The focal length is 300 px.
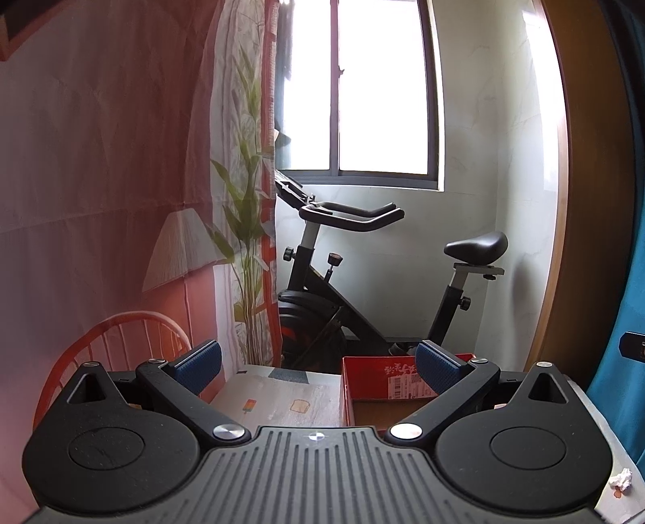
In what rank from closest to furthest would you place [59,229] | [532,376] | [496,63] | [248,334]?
[532,376] → [59,229] → [248,334] → [496,63]

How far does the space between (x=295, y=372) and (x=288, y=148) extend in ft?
3.850

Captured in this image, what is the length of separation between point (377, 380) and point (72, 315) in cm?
59.7

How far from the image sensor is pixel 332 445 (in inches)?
2.22

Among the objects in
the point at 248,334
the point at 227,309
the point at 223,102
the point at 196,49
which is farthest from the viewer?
the point at 248,334

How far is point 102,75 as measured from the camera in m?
0.261

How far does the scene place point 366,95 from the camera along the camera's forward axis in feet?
4.374

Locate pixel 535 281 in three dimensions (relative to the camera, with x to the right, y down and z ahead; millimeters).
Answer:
(730, 33, 818)

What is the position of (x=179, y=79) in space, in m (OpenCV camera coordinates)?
(-0.249, -0.347, 0.422)

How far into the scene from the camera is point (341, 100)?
1.361 m

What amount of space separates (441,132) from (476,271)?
26.63 inches

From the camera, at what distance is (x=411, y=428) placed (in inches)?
2.41

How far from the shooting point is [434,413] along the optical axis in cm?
6.6

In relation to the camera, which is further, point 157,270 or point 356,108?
point 356,108

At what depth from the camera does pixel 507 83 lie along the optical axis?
0.914 m

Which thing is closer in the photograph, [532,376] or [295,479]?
[295,479]

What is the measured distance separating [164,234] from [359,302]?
109.9 cm

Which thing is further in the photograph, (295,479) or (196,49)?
(196,49)

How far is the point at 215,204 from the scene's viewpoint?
0.619m

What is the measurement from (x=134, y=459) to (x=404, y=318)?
1.450 metres

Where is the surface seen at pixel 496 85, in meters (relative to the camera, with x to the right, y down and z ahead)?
(0.844, -0.877, 1.029)

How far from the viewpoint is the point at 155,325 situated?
45.1 centimetres

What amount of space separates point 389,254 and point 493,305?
1.798 ft
